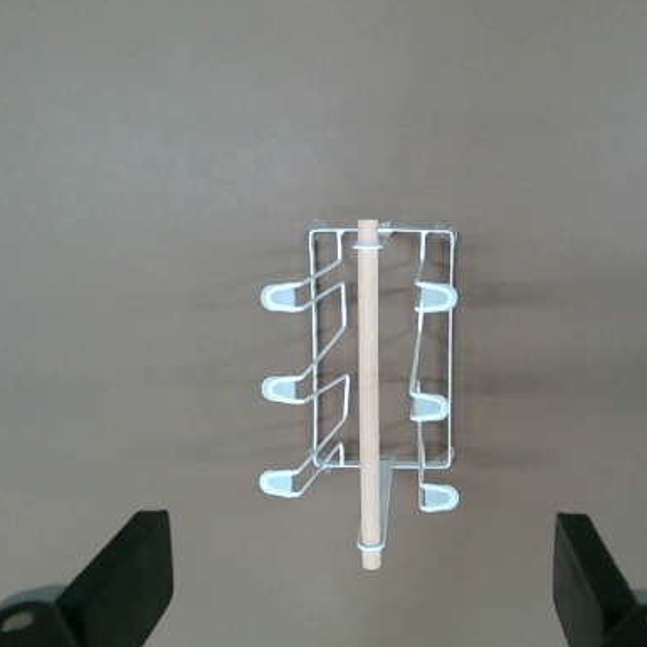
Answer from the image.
(1) how far is the wooden dowel at pixel 367,227 off the gripper line vertically in the hand cam
(Unit: cm) Roughly is fine.
Solution: Estimate: 9 centimeters up.
(2) How much further along its pointing direction must the tool tip go to reach the level of the wooden dowel at pixel 367,227? (Unit: cm) Roughly is fine.
Solution: About 27 centimeters, forward only.
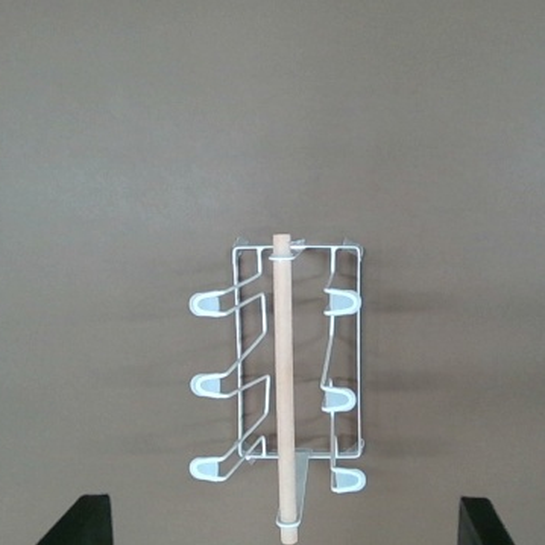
(3) how far is the wooden dowel at pixel 281,242 off the gripper line vertically in the hand cam
(Unit: cm) Roughly is fine.
Solution: Estimate: 9 centimeters up.
(4) How much further along its pointing direction must the tool tip go to reach the level of the wooden dowel at pixel 281,242? (Unit: cm) Roughly is fine.
Solution: About 29 centimeters, forward only.
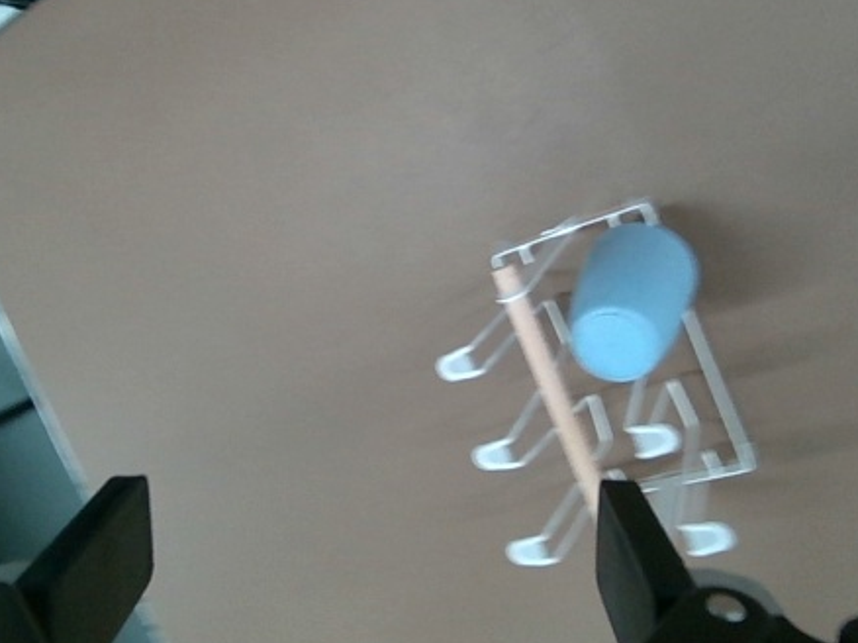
(5) how far is the light-blue cup at pixel 639,277 off the gripper line vertically in the hand cam
(Unit: cm) Roughly is fine.
Solution: Estimate: 1 centimeter up.
(6) How much further along its pointing direction must the tool tip go to reach the level of the light-blue cup at pixel 639,277? (Unit: cm) Roughly is fine.
Solution: About 31 centimeters, forward only.
